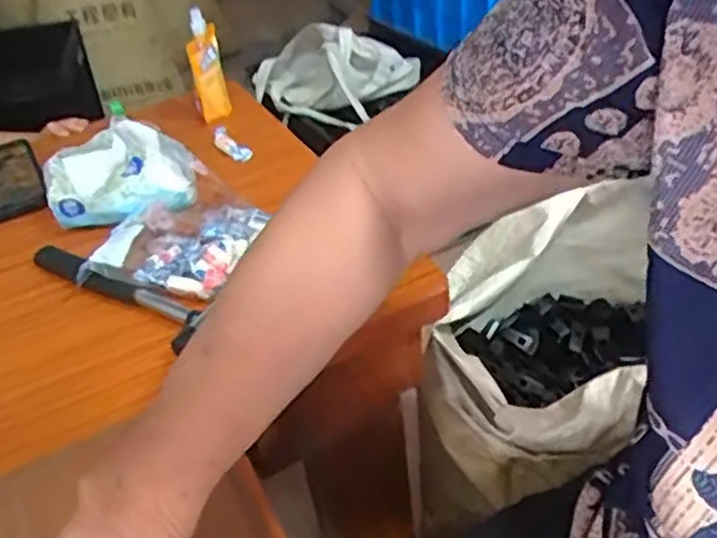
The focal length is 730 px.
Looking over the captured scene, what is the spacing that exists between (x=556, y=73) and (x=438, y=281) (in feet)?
0.901

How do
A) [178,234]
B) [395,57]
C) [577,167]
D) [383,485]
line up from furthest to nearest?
[395,57]
[383,485]
[178,234]
[577,167]

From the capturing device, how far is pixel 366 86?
5.260ft

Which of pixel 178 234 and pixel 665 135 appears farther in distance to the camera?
pixel 178 234

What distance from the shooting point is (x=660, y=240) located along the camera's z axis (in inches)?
10.05

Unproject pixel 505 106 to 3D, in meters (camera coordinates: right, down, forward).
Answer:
(0.061, -0.067, 0.305)

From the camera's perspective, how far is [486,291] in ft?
2.128

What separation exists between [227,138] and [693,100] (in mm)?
579

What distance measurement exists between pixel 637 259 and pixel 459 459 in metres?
0.361

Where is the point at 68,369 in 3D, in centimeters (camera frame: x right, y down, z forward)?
(-21.0, 7.3, 51.6)

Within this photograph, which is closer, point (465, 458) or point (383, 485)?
point (465, 458)

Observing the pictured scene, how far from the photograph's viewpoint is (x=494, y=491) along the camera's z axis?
0.622 meters

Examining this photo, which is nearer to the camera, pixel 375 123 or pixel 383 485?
pixel 375 123

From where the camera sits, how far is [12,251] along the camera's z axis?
0.654m

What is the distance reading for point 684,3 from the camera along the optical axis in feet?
0.760

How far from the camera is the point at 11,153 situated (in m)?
0.784

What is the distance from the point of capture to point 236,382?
1.029ft

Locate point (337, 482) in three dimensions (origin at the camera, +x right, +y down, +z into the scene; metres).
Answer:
(-0.018, 0.184, 0.624)

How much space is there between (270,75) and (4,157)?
3.327 ft

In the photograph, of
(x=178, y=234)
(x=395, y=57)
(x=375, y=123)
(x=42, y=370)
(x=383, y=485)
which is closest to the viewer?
(x=375, y=123)

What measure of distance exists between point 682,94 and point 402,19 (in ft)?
5.950

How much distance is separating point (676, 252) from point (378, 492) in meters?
0.507

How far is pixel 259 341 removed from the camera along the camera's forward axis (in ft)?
1.070
